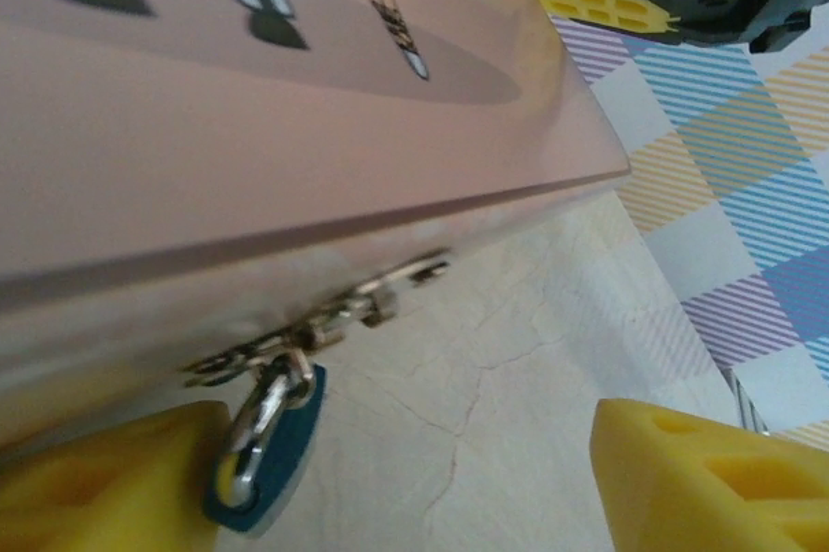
lateral correction for the padlock at pixel (276,491)	Left by 20 millimeters.
